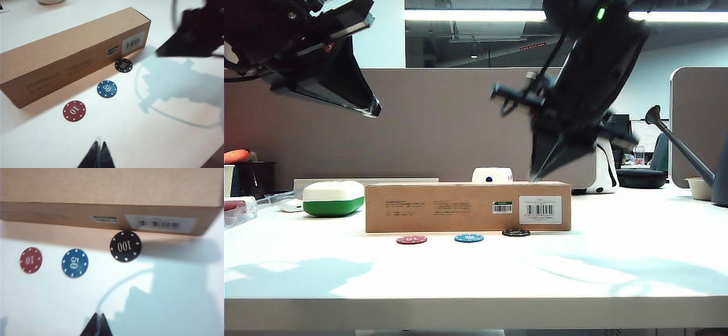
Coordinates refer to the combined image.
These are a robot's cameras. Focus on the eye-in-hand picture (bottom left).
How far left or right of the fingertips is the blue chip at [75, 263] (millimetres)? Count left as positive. 44
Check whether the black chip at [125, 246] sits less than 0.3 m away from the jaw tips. yes
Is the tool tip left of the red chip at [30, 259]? no
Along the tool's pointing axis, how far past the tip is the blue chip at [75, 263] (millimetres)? 104
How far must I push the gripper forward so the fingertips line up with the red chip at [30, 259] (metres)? 0.125
